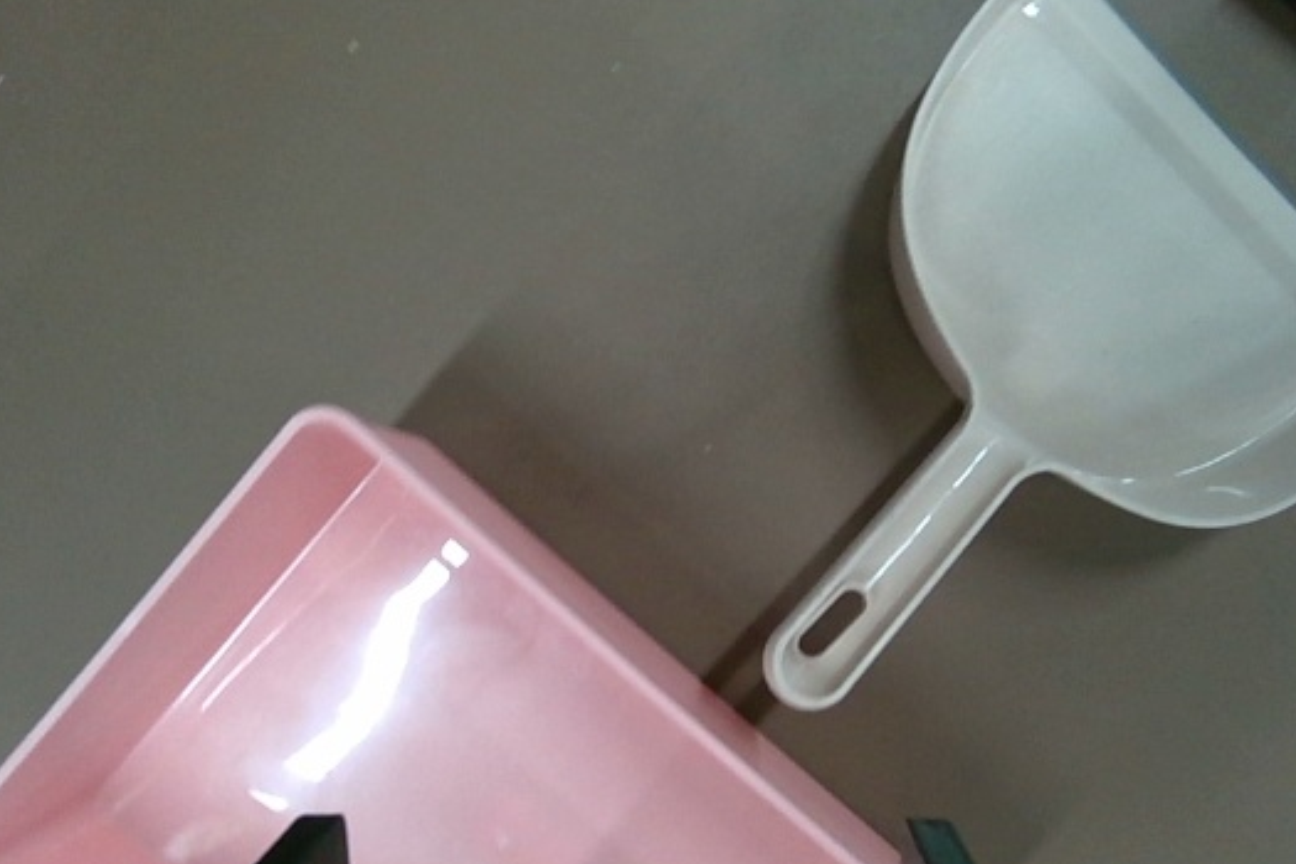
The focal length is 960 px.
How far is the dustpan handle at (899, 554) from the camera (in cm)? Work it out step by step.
Real span: about 12.6 cm
Edges: (780, 698), (1001, 433)
Span in the image = sqrt((1001 - 780)^2 + (698 - 433)^2) = 345 px
Depth = focal length * real span / span in the image = 960 * 12.6 / 345 = 35.1 cm
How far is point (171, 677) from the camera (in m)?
0.385
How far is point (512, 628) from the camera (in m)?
0.410
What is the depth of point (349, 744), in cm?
41.4
